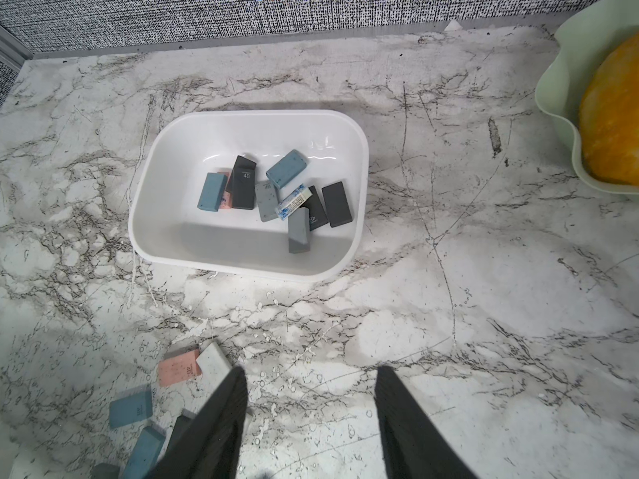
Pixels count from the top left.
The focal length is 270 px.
[INFO] Gripper-view vertical move to the pale green scalloped dish seen at x=561, y=104: up
[INFO] the pale green scalloped dish seen at x=561, y=104 side relative to gripper (left/right): right
[INFO] sideways move to the storage box seen at x=229, y=244: 4.1in left
[INFO] distance camera to the pale green scalloped dish seen at x=561, y=104: 10.5in
[INFO] the storage box seen at x=229, y=244 distance from viewpoint: 13.0in
